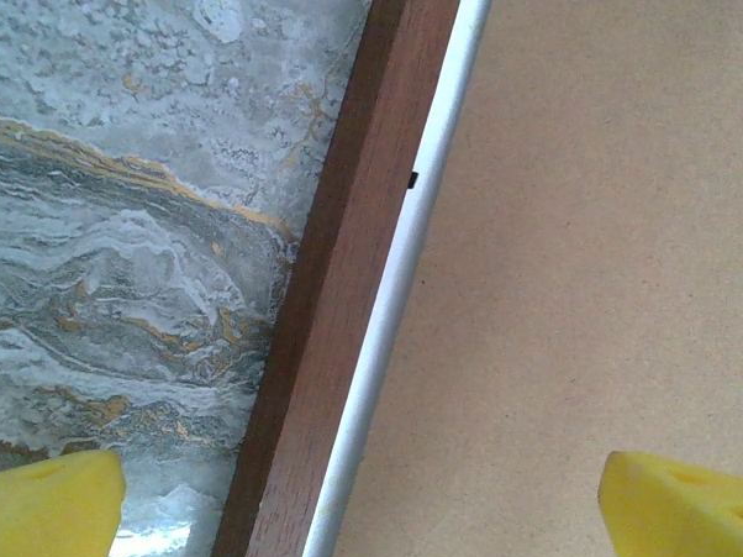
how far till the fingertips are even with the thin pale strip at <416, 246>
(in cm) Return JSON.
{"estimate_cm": 6.2}
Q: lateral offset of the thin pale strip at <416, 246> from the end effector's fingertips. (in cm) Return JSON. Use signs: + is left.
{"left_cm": -1.6}
